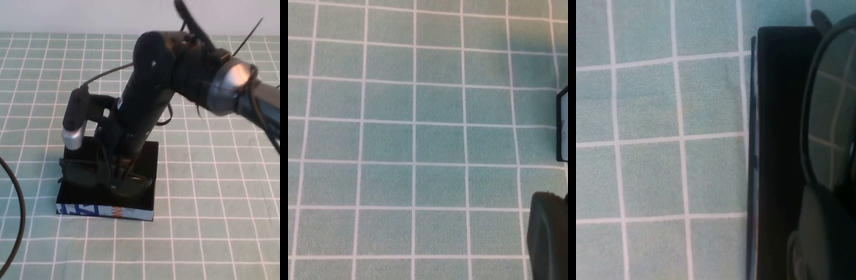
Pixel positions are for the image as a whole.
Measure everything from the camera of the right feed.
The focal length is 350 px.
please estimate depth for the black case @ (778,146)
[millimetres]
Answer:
about 183mm
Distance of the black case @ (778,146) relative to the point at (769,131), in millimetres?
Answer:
about 9mm
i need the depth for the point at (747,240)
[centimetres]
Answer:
about 20.3cm
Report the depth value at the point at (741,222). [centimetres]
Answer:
about 20.3cm
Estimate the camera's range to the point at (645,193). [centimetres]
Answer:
about 20.9cm
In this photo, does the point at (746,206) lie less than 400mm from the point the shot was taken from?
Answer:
yes
